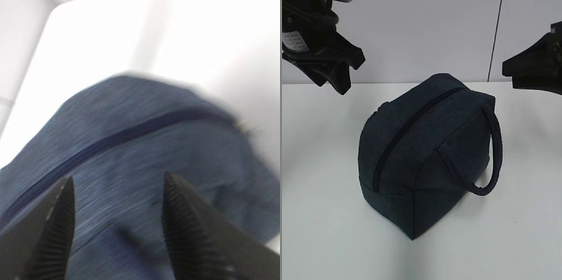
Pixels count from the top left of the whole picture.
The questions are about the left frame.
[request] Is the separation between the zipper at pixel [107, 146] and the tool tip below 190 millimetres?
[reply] Yes.
